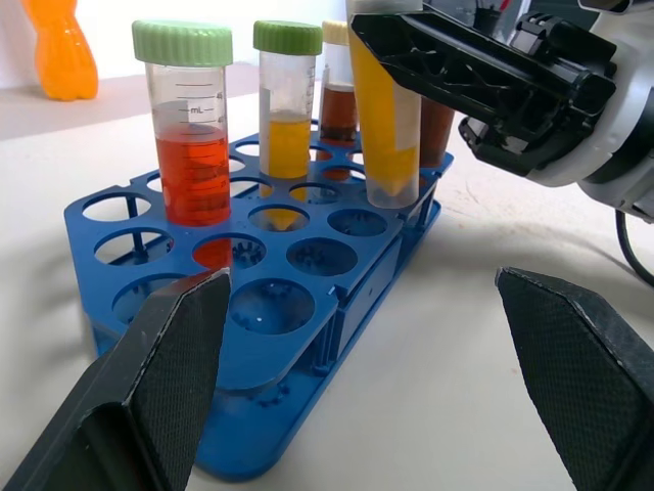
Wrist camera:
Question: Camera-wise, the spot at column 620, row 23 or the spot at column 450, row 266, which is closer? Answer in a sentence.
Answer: Checking the spot at column 620, row 23 against the spot at column 450, row 266, the one with less depth is the spot at column 620, row 23.

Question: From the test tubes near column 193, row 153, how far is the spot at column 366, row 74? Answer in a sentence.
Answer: From the test tubes near column 193, row 153 to the spot at column 366, row 74 it is 78 mm.

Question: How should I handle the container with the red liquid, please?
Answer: Keep it upright and grip it gently

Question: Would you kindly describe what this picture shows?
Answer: A blue rack holding tubes of coloured liquid stands on a white table, with a robot gripper at one of the tubes and dark gripper fingers in the foreground.

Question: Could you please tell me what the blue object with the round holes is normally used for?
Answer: Holding tubes upright

